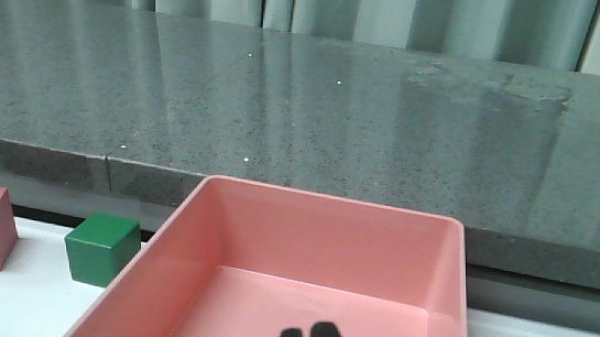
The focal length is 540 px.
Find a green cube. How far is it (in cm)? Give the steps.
Position in the image: (106, 241)
Opposite edges: (72, 275), (128, 219)
Span in pixels = sqrt((128 - 72)^2 + (275 - 219)^2) = 79 px
Actual span ≈ 7.3 cm
Distance from the camera = focal length * actual span / span in pixels = 540 * 7.3 / 79 = 49.9 cm
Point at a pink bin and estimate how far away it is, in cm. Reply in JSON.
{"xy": [253, 259], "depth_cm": 54.2}
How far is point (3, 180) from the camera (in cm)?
58.1
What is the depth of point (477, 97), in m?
0.827
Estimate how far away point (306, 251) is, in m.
0.523
